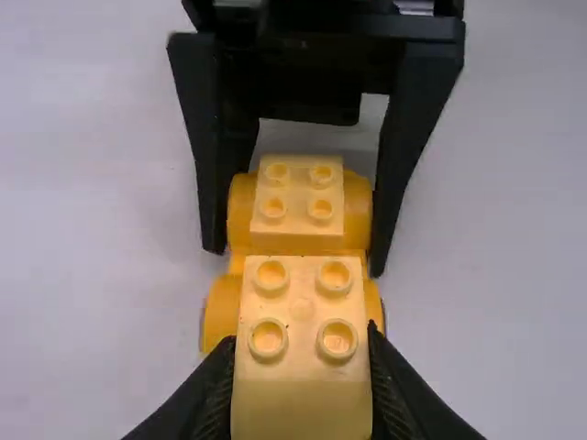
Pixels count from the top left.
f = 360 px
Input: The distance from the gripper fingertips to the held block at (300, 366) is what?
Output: 1.2 cm
